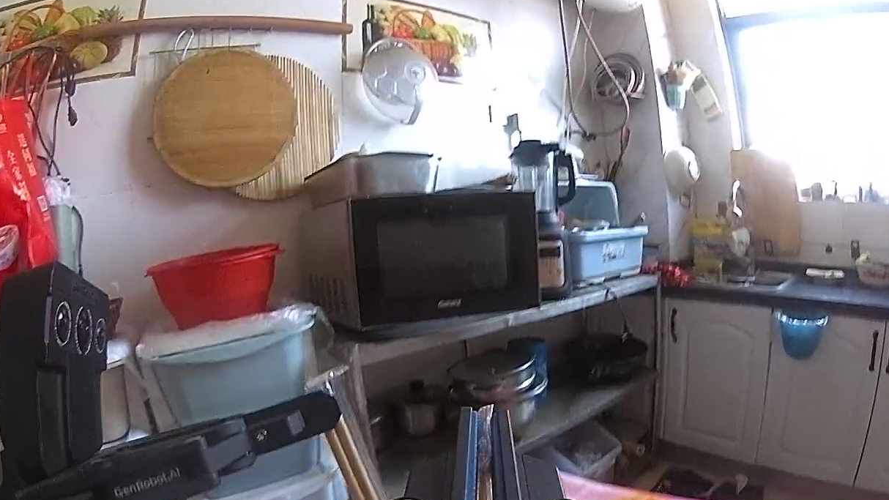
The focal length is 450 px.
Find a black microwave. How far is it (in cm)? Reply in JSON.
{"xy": [391, 258], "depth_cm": 86.1}
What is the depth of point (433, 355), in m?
1.38
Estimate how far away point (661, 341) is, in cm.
159.6
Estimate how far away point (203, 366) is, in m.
0.66
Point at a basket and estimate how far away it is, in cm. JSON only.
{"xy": [216, 285], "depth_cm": 70.3}
